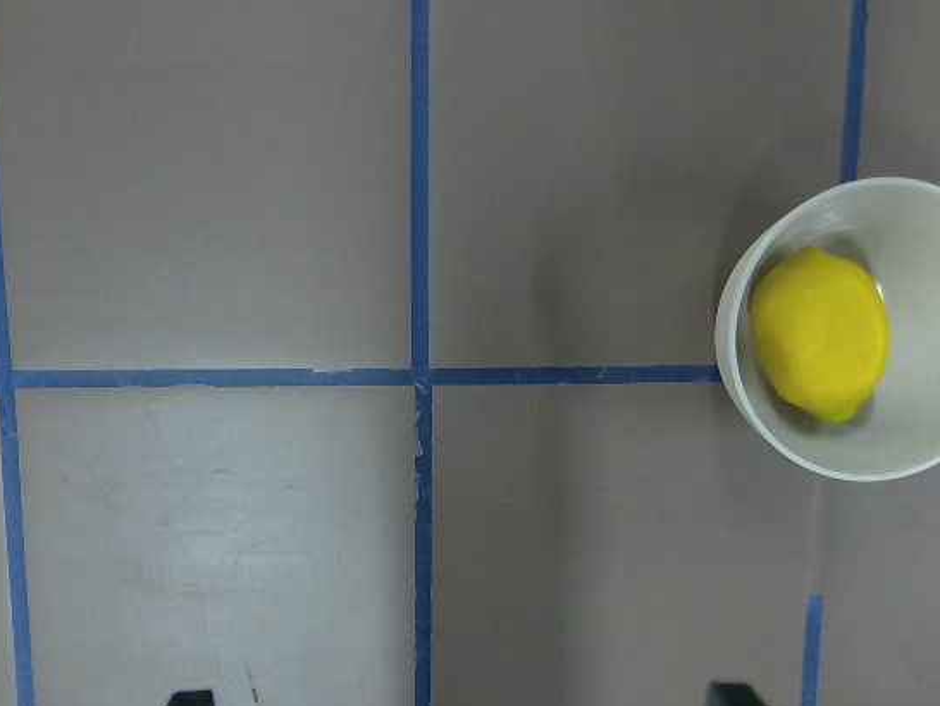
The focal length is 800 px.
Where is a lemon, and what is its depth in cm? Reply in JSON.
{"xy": [820, 336], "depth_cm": 40.9}
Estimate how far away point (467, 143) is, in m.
0.442
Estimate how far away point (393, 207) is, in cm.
44.7
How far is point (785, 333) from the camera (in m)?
0.413
